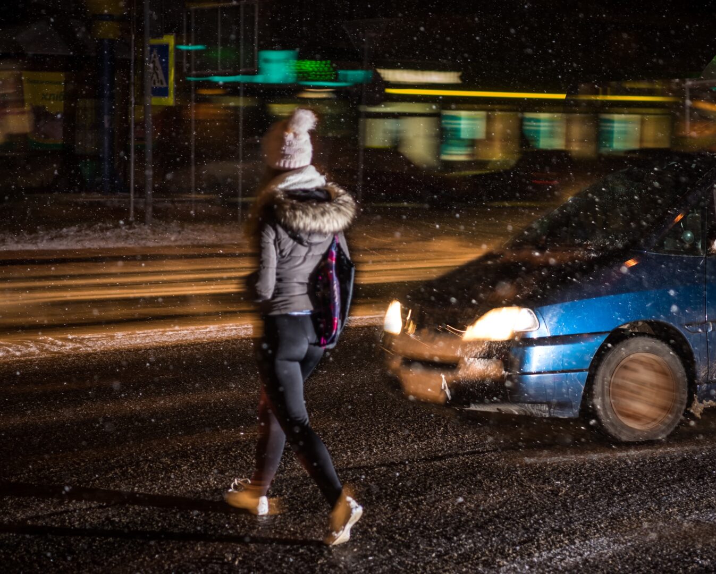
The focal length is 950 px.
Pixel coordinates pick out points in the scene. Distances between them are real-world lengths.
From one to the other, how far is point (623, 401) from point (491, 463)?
89 cm

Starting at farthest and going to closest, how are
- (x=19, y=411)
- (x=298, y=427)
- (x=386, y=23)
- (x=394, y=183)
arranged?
(x=394, y=183) > (x=386, y=23) > (x=19, y=411) > (x=298, y=427)

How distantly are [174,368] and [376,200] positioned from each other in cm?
1974

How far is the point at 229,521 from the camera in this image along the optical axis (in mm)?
4441

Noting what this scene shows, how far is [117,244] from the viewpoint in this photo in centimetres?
1739

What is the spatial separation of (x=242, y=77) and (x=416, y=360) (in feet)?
58.5

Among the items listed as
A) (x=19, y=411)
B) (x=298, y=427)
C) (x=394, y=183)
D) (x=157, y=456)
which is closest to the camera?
(x=298, y=427)

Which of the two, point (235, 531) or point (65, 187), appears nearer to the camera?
point (235, 531)

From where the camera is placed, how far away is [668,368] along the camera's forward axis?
5.58 metres

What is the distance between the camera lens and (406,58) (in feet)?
90.3

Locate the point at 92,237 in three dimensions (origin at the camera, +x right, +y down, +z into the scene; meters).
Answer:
(-4.92, -0.92, 17.64)

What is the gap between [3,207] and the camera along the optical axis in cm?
2259

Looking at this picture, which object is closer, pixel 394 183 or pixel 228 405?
pixel 228 405

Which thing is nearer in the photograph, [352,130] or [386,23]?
[386,23]

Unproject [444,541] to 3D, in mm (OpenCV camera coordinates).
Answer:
(384, 1128, 4223)

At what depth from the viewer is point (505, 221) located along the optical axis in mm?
23391

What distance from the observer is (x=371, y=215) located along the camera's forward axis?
77.8 feet

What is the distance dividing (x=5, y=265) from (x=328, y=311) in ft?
38.1

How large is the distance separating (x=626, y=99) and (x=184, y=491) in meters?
23.9

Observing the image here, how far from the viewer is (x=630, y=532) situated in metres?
4.35

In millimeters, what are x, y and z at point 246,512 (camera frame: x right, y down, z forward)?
(-532, 1073, 4539)

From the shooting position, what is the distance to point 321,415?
249 inches

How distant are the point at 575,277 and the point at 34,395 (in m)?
3.92
